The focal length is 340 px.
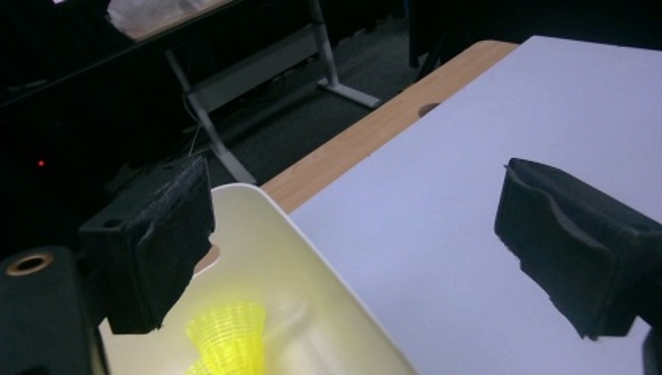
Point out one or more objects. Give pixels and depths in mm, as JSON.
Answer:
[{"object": "yellow shuttlecock", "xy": [227, 332], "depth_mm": 260}]

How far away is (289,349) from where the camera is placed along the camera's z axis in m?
0.29

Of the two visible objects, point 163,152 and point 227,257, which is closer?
point 227,257

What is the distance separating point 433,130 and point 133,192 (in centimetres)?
44.1

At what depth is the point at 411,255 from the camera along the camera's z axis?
335mm

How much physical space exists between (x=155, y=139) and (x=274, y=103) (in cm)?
72.4

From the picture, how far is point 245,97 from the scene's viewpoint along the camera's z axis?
2.11 meters

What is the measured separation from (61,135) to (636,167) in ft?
4.79

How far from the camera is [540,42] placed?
1.879ft

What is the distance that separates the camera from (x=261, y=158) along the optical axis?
1.68 meters

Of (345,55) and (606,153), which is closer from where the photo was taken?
(606,153)

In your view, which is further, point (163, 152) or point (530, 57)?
point (163, 152)

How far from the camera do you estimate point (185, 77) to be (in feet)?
4.82

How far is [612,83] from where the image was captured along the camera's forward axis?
45.2cm

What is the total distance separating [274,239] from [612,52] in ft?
1.90

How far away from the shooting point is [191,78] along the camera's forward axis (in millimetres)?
1597

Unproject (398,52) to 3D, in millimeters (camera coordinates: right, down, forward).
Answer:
(432, -861, 2150)

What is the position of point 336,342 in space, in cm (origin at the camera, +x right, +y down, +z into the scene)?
(0.5, 13.0, 28.4)
